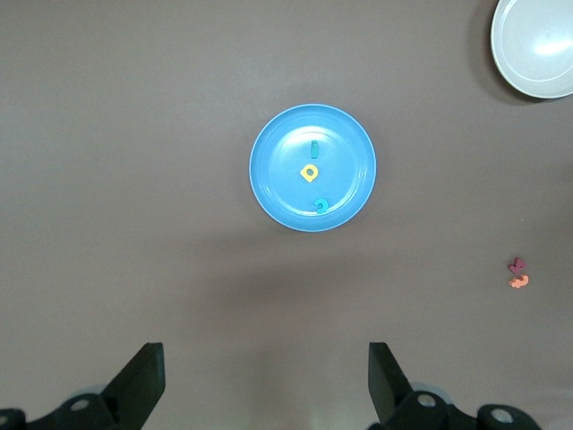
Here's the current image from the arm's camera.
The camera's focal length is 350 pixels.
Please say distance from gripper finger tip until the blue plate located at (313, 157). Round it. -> It's 0.42 meters.
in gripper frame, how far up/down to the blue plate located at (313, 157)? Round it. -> You'd move 0.13 meters up.
